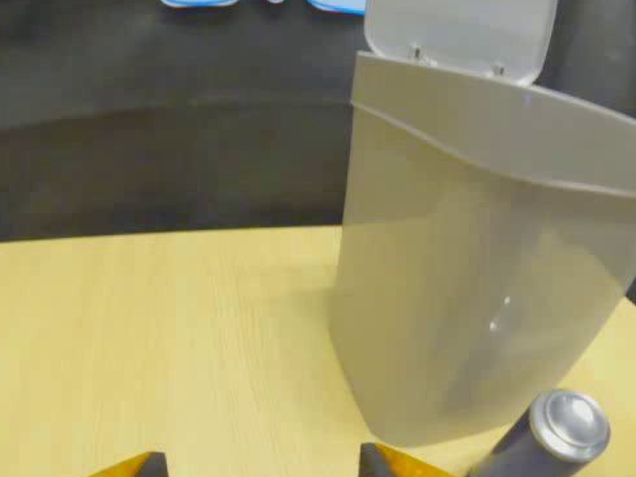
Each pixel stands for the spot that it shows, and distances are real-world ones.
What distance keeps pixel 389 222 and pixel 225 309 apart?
0.776ft

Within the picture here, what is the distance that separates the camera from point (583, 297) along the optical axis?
0.811 ft

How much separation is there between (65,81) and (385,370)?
58.8cm

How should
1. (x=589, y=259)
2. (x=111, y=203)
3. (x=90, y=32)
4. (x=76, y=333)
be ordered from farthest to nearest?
(x=111, y=203)
(x=90, y=32)
(x=76, y=333)
(x=589, y=259)

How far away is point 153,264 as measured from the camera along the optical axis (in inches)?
20.08

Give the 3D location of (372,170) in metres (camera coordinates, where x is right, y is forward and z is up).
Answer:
(0.044, 0.327, 0.061)

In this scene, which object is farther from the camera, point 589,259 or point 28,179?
point 28,179

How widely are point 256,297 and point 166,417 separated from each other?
20.3 centimetres

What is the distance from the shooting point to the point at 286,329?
0.428 meters

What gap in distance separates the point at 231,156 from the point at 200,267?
22.4 cm

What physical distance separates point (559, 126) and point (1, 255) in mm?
662

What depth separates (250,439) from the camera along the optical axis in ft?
0.969

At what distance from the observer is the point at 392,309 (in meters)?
0.293

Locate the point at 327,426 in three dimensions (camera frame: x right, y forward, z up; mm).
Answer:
(12, 318, -178)

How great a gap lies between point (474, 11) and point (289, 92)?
352 mm

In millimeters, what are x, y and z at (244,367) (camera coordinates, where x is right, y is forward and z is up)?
(-67, 370, -138)

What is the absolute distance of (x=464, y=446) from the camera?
12.06 inches

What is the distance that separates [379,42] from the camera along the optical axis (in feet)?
1.064

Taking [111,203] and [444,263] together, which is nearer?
[444,263]

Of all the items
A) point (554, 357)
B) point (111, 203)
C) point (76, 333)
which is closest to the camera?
point (554, 357)

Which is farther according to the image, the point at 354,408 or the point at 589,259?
the point at 354,408

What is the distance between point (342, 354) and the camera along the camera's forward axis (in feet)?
1.264

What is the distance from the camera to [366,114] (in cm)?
32.3
